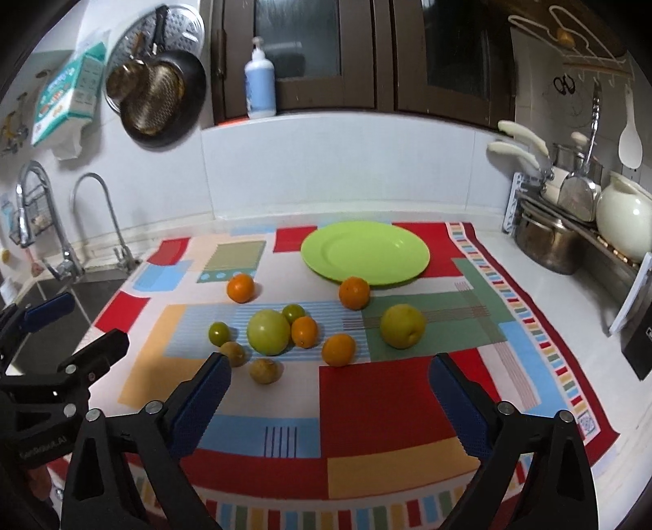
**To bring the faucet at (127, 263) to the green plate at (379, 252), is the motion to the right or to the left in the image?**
right

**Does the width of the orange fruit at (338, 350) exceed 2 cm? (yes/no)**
yes

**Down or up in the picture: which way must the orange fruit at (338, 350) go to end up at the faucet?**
up

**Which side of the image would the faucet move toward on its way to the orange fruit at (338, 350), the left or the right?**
right

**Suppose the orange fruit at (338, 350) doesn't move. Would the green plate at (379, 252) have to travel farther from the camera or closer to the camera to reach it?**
closer

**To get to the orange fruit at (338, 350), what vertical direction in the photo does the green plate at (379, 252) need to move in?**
down

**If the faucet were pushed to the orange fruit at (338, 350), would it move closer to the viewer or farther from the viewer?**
closer

